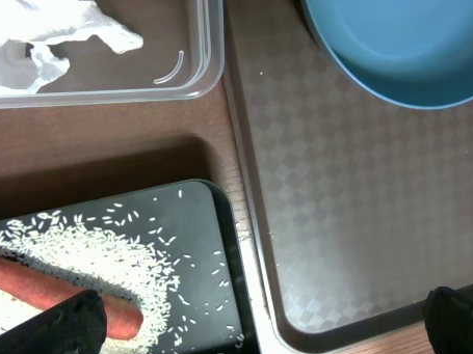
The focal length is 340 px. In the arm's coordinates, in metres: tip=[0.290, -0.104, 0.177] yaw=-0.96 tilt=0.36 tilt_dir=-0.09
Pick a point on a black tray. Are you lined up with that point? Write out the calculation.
Black tray: at (195, 206)
Spot straight below the gripper: (207, 188)
Gap right in the picture: about -0.010 m
Gap up in the picture: about -0.014 m
Picture right, in the arm's axes = (cos(yaw), sin(yaw)) = (cos(-0.96), sin(-0.96)) = (0.574, -0.819)
Picture up, in the arm's axes = (-sin(yaw), cos(yaw)) = (0.819, 0.574)
Move = gap right * picture right + gap up * picture up = -0.010 * (0.574, -0.819) + (-0.014) * (0.819, 0.574) = (-0.017, 0.000) m
New position = tip + move = (0.290, -0.104) + (-0.017, 0.000) = (0.273, -0.104) m
Length of the move = sqrt((-0.017)^2 + 0.000^2) = 0.017 m
Lined up (within 0.02 m)? 0.017 < 0.02, so yes
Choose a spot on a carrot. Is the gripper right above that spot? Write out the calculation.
Carrot: at (42, 291)
Spot straight below the gripper: (207, 188)
Gap right in the picture: about -0.122 m
Gap up in the picture: about -0.070 m
Picture right, in the arm's axes = (cos(yaw), sin(yaw)) = (cos(-0.96), sin(-0.96)) = (0.574, -0.819)
Picture up, in the arm's axes = (-sin(yaw), cos(yaw)) = (0.819, 0.574)
Move = gap right * picture right + gap up * picture up = -0.122 * (0.574, -0.819) + (-0.070) * (0.819, 0.574) = (-0.127, 0.060) m
New position = tip + move = (0.290, -0.104) + (-0.127, 0.060) = (0.163, -0.044) m
Length of the move = sqrt((-0.127)^2 + 0.060^2) = 0.140 m
Lined up (within 0.02 m)? 0.140 >= 0.02, so no
